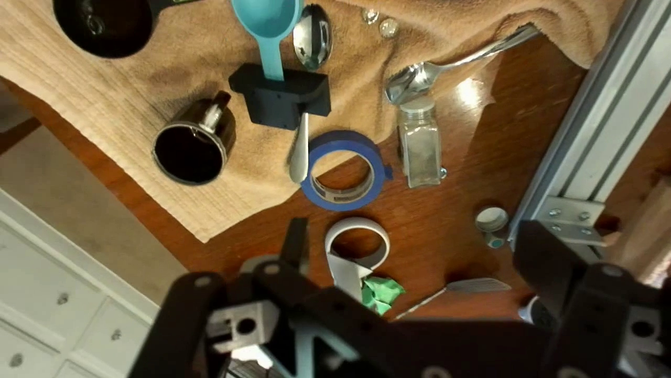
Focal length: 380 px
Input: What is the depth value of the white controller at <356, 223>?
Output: Close to 54.2 cm.
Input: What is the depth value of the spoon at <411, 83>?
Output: Close to 41.7 cm.
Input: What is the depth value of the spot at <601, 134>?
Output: Close to 45.0 cm.
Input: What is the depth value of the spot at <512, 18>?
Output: Close to 39.2 cm.
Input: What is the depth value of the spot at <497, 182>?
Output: Close to 51.9 cm.
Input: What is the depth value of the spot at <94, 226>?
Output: Close to 154.6 cm.
